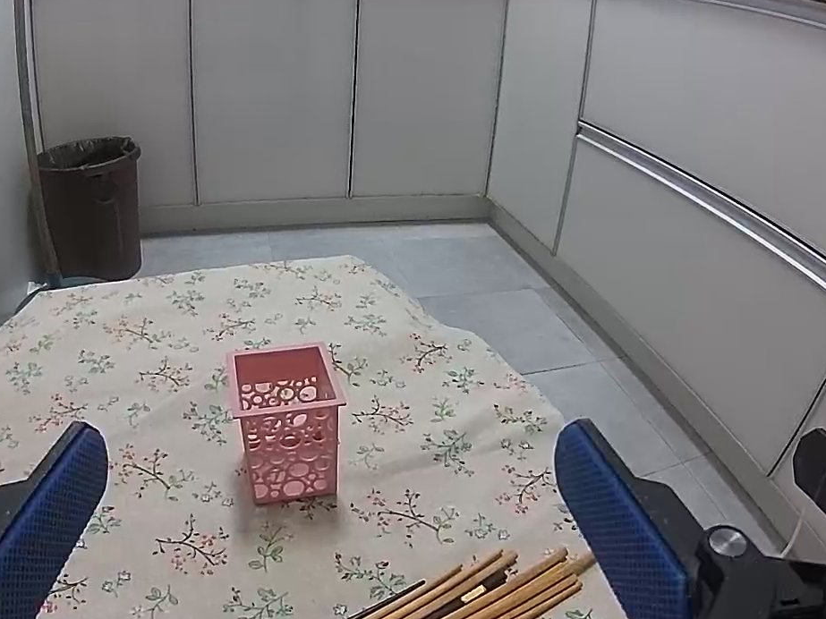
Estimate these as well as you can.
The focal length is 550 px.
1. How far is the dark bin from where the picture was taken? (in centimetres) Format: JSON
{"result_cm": 108.8}
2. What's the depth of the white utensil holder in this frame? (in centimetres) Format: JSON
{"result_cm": null}
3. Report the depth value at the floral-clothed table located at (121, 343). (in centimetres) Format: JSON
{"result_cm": 57.5}
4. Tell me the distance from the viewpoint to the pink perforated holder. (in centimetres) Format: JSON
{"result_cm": 37.2}
